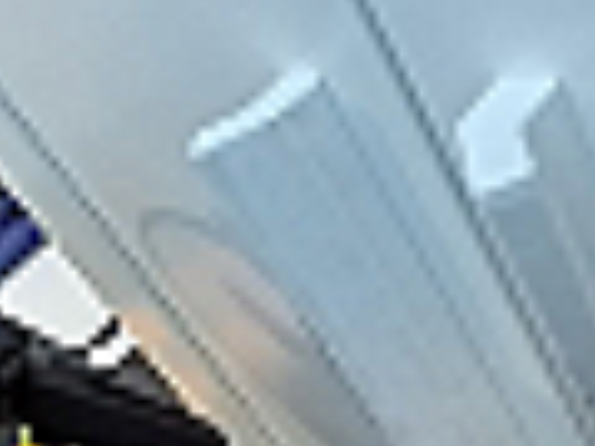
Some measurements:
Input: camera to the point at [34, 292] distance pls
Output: Approx. 129.0 centimetres
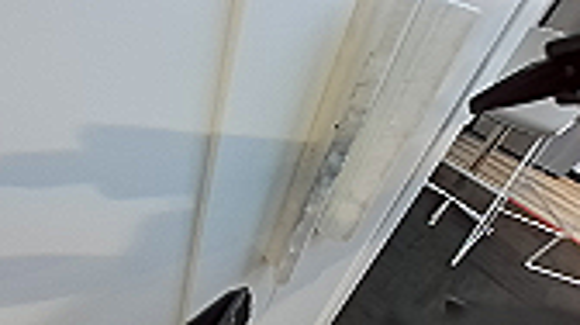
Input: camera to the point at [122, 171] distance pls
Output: Approx. 12.9 centimetres
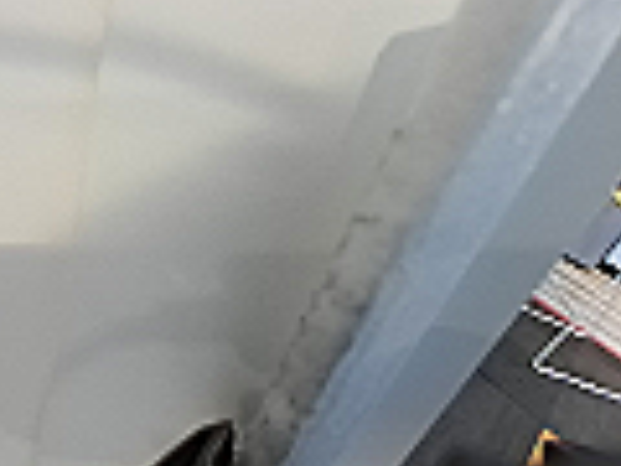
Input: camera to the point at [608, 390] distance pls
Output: Approx. 208.0 centimetres
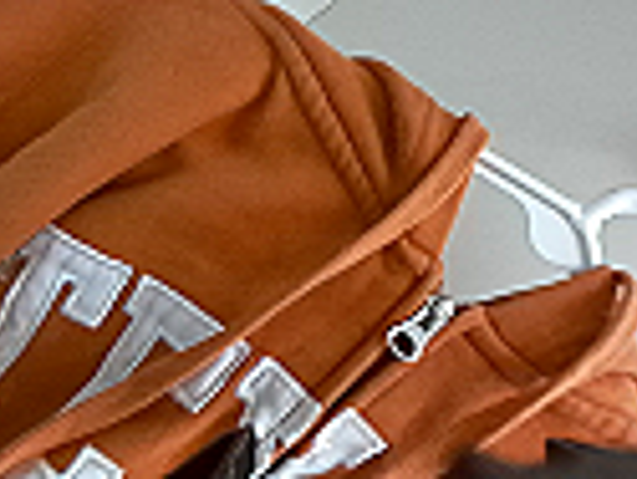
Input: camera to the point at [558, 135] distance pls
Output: Approx. 25.3 centimetres
